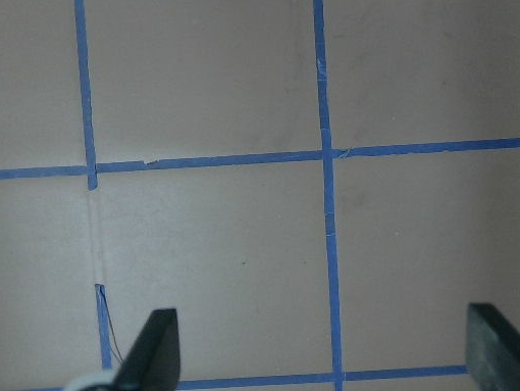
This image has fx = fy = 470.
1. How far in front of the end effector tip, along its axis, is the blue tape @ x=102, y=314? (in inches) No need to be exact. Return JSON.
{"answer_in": 13}
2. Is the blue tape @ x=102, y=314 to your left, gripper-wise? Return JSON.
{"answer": true}
